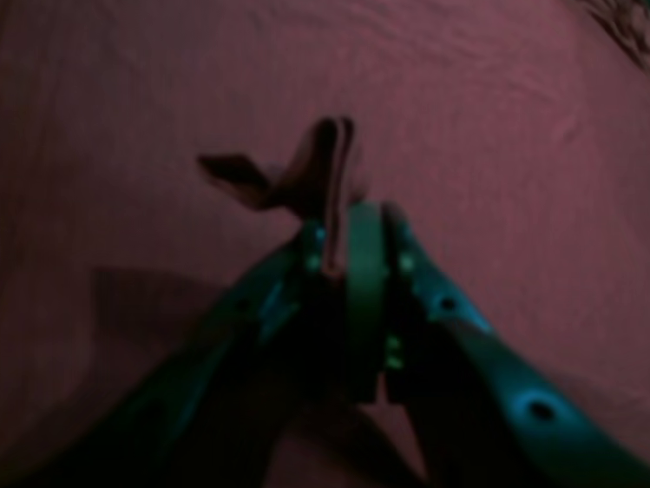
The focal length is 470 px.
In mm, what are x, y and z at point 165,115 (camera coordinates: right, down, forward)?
(-69, -56, 209)

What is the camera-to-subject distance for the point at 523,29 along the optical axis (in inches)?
14.17

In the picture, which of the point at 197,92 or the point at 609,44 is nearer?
the point at 197,92

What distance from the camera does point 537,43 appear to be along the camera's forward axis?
1.193 ft

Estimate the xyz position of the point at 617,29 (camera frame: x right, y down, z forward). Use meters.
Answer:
(0.278, -0.204, 0.437)

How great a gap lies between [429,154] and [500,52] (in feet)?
0.412

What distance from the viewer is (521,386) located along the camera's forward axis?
0.064 metres

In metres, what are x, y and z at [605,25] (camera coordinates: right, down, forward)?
(0.262, -0.204, 0.430)

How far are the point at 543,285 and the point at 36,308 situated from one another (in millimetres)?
264

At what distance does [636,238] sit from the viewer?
0.351 meters

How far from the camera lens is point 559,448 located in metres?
0.055

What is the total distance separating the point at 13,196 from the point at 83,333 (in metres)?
0.055

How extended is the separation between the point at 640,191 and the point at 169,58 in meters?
0.366

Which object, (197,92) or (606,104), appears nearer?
(197,92)

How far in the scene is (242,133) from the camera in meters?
0.223

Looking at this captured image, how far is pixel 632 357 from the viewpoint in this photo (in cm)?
30.6

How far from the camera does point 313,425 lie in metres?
0.198

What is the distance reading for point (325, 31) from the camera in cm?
26.5

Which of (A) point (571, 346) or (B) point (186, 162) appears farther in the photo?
(A) point (571, 346)

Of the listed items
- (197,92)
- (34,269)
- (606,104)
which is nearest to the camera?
(34,269)

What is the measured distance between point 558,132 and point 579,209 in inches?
2.38

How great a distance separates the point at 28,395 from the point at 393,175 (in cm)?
18.7

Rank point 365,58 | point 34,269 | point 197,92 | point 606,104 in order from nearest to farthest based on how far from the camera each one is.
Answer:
point 34,269
point 197,92
point 365,58
point 606,104
